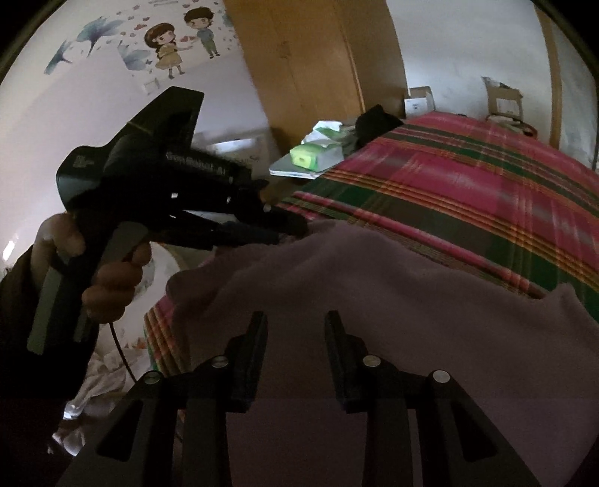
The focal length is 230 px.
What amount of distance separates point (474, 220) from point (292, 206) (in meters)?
0.20

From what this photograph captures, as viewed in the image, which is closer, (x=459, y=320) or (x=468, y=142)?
(x=459, y=320)

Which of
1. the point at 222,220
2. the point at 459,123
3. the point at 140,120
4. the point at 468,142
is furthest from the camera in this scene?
the point at 459,123

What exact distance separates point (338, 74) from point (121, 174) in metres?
1.15

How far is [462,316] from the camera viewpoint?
110 millimetres

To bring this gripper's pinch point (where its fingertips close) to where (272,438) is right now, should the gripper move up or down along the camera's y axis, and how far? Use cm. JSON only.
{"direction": "down", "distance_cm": 6.6}

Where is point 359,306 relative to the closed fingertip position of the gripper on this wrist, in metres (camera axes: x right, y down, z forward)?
(0.036, -0.006, 0.006)

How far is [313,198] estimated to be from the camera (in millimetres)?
272

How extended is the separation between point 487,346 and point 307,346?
111mm

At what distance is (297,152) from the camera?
0.63 m

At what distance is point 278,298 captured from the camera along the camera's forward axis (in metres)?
0.15

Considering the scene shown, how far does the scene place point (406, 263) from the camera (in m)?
0.14

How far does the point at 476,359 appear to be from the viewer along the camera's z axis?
0.301 ft

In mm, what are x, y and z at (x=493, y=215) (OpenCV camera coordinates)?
(198, -42, 169)

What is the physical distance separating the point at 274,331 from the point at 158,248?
97.3 cm

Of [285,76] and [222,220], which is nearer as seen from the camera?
[222,220]

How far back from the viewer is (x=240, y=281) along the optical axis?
0.16 m

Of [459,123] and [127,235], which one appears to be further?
[459,123]

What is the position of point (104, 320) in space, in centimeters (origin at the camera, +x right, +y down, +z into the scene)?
(-13.1, 4.3, 11.0)

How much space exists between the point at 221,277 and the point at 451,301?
16.2cm

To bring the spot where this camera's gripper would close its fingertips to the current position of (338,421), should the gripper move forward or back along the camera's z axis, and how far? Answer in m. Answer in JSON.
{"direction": "back", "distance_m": 0.030}

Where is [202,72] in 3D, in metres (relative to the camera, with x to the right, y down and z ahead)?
(-0.607, -1.172, 1.017)

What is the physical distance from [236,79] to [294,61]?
492 millimetres

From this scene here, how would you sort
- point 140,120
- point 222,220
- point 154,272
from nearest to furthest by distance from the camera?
point 140,120 → point 222,220 → point 154,272

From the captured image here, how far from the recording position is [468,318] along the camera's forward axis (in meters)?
0.11

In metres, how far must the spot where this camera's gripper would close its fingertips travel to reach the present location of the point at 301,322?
0.01

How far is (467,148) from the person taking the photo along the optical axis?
27.0cm
